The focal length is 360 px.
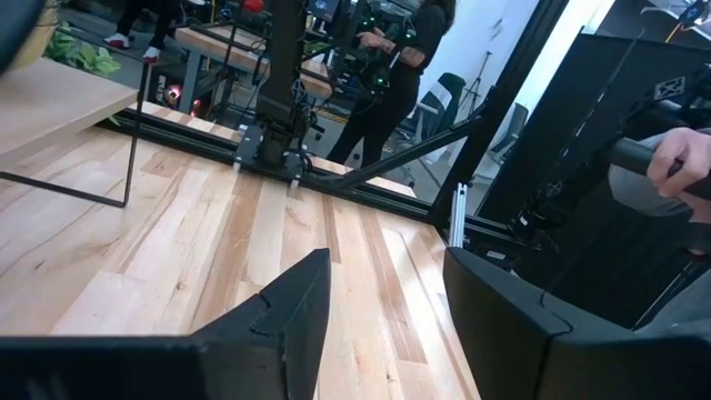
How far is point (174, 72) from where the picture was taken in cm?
237.1

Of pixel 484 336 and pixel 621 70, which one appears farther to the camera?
pixel 621 70

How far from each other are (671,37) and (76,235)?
457.5 centimetres

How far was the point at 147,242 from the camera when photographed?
0.407 metres

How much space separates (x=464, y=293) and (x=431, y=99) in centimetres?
347.8

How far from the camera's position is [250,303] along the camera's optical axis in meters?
0.070

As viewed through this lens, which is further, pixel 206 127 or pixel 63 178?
pixel 206 127

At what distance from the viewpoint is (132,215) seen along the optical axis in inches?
17.29

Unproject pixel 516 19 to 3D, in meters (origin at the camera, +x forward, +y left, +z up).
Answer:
(3.537, -1.568, 1.831)

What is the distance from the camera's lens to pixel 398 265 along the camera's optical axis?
1.900 feet

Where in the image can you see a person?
[397,70]

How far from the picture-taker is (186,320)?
13.42 inches

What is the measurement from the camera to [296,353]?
0.067 metres

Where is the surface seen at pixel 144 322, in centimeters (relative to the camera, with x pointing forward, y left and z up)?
(32.2, 19.2, -10.7)

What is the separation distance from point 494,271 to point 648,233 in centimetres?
246.1

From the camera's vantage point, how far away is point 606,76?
2365 millimetres

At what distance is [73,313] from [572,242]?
2695 mm

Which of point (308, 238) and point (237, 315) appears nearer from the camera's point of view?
point (237, 315)
